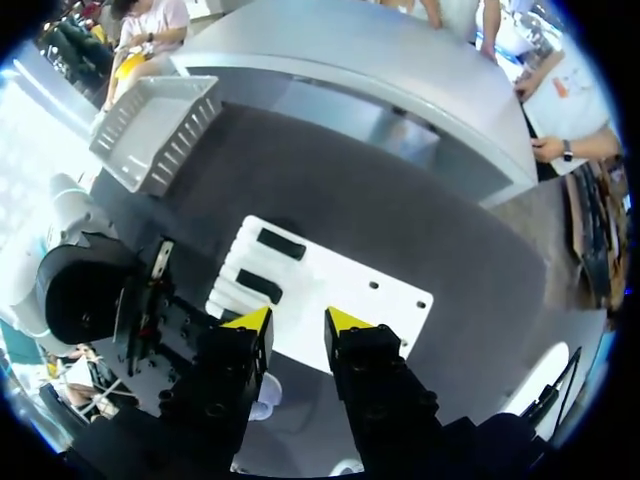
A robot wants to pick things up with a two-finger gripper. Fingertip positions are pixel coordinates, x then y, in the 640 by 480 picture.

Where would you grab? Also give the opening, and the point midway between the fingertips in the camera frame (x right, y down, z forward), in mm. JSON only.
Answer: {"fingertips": [[256, 298], [268, 270]], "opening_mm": 41, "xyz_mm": [-59, 66, 267]}

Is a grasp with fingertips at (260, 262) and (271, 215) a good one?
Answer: Yes

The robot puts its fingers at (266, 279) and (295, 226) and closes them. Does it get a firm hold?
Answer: No

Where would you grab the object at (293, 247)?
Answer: [[276, 260], [289, 231]]

